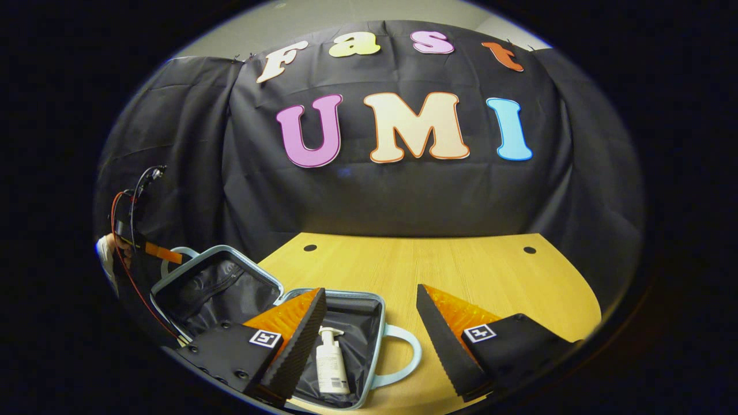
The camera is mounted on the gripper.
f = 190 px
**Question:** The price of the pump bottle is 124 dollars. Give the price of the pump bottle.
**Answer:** The pump bottle costs 124 dollars.

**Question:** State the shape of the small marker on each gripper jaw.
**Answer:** Each marker is square.

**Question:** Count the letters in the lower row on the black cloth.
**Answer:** There are three letters in the lower row.

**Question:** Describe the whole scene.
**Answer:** A gripper with two black and orange jaws reaches toward a wooden table, where an open case with a dark lining holds a white pump bottle. Behind the table hangs a black cloth decorated with large colourful letters. A person's hand and some wires can be seen at the left edge.

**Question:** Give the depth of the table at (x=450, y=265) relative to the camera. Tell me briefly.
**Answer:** Somewhere near 53 centimetres.

